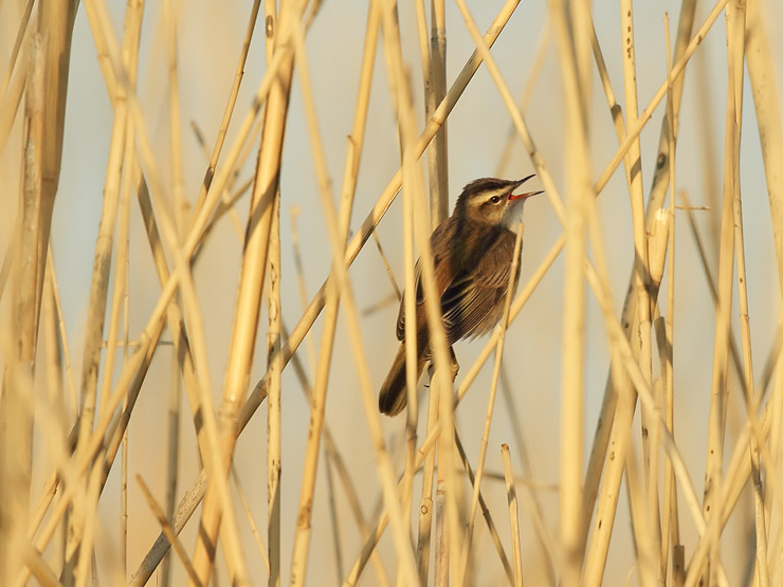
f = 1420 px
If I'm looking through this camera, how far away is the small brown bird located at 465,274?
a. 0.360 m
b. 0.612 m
b
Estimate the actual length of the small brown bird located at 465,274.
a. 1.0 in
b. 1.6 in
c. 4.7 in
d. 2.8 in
c
